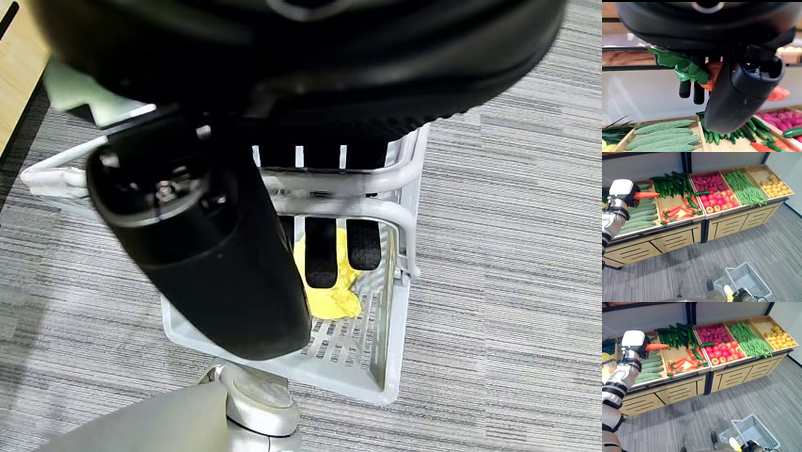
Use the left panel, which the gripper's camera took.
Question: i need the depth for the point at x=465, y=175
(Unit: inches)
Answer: 28.6

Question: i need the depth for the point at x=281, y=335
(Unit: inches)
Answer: 3.1

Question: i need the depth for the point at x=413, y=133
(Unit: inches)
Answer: 4.8

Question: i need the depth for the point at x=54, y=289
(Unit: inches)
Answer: 24.5

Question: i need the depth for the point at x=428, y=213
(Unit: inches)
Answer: 27.3

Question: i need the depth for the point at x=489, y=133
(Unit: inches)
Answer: 30.0

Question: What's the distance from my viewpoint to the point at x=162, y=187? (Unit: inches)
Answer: 1.9

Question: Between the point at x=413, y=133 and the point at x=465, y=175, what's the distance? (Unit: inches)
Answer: 28.2

